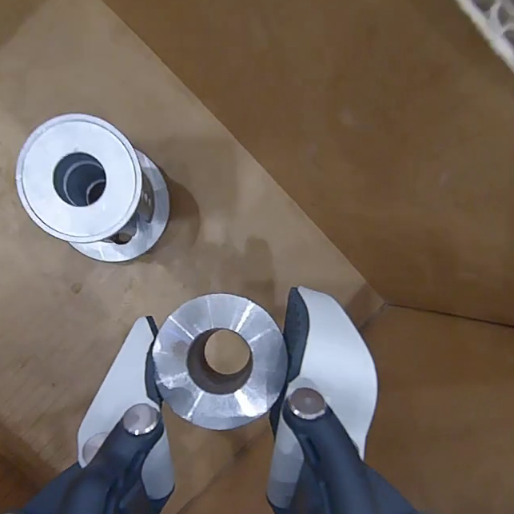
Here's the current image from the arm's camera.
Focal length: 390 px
With the origin at the silver flanged cylinder @ (57, 163) and x increasing to the right in the image, is the flanged metal spool @ (209, 398)'s x coordinate negative or positive?
positive
Which word wrongly describes where the silver flanged cylinder @ (57, 163) is relative to the flanged metal spool @ (209, 398), left or right?
right
